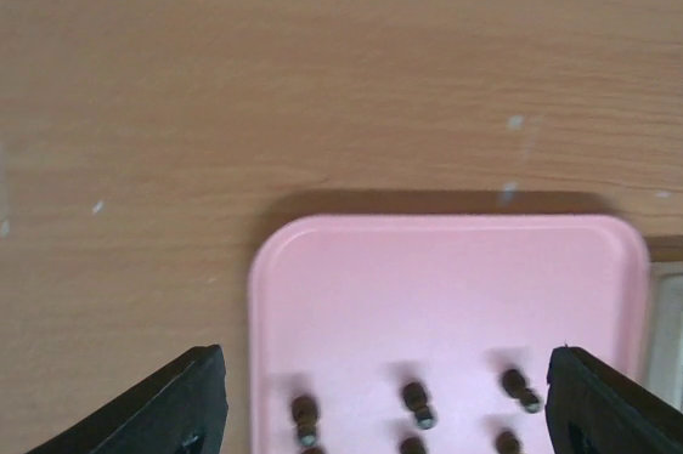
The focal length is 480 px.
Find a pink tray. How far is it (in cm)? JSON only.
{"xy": [366, 302], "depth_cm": 25.2}
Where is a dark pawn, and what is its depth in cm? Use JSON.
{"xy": [304, 406], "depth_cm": 24.6}
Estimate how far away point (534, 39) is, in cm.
25.1
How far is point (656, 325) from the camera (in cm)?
26.6
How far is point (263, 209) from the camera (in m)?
0.236
